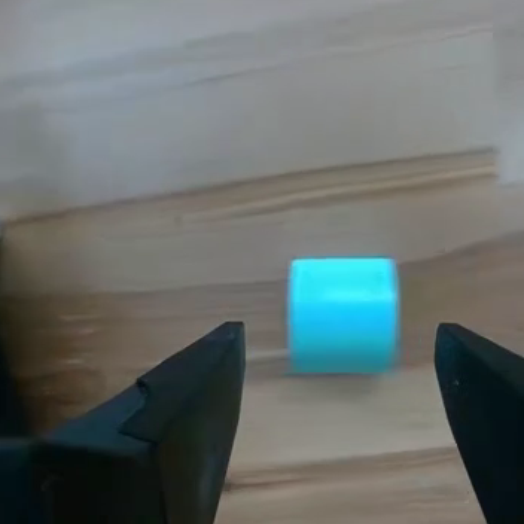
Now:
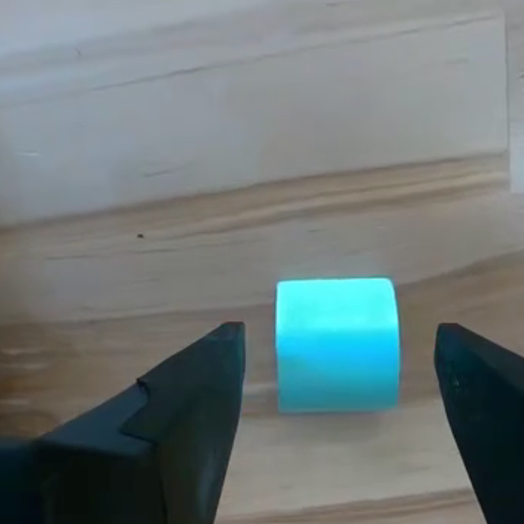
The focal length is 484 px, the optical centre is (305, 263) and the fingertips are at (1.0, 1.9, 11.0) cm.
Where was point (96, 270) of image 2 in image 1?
[140, 248]
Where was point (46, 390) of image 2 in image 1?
[97, 352]
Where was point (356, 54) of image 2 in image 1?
[365, 63]
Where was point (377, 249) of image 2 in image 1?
[382, 231]
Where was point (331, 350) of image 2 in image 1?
[337, 317]
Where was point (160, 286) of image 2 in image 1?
[194, 262]
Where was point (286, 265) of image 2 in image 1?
[303, 245]
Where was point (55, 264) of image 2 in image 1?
[106, 242]
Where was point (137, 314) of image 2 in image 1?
[175, 287]
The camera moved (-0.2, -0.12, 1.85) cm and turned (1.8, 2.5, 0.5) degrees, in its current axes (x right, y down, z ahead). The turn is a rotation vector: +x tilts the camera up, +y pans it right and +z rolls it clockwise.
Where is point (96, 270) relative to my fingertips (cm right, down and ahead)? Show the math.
Match in image 1: (140, 248)
Lens distortion: small, but the parallax is too slight for a reliable depth
Estimated depth ≈ 12.3 cm
Right of the camera = (x − centre x) × depth / focal length = (96 − 305) × 12.3 / 484 = -5.3 cm
Down from the camera = (y − centre y) × depth / focal length = (270 − 263) × 12.3 / 484 = 0.2 cm
From the fingertips = (right, down, depth) − fingertips = (-5.3, 0.2, 12.3) − (1.0, 1.9, 11.0) = (-6.3, -1.7, 1.3) cm
Is that point where the fingertips would close? no
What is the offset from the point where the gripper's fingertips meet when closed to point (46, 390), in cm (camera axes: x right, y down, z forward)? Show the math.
Match in image 1: (97, 352)
Lens distortion: small
With the camera's turn undone = (97, 352) rotated by (-1.8, -2.5, -0.5) degrees = (71, 372)
Parallax in x = 71 − 46 = 25 px
Pixels from centre = 71 − 305 = -234 px
Depth = (focal length × move right − pixels from centre × move ahead) / parallax = (484 × (-0.2) − (-234) × 1.85) / 25 = (-96.8 − (-432.9)) / 25 = 336.1 / 25 = 13.4 cm
Right of the camera = (x − centre x) × depth / focal length = (46 − 305) × 13.4 / 484 = -7.2 cm
Down from the camera = (y − centre y) × depth / focal length = (390 − 263) × 13.4 / 484 = 3.5 cm
From the fingertips = (right, down, depth) − fingertips = (-7.2, 3.5, 13.4) − (1.0, 1.9, 11.0) = (-8.2, 1.6, 2.4) cm
Is that point where the fingertips would close? no
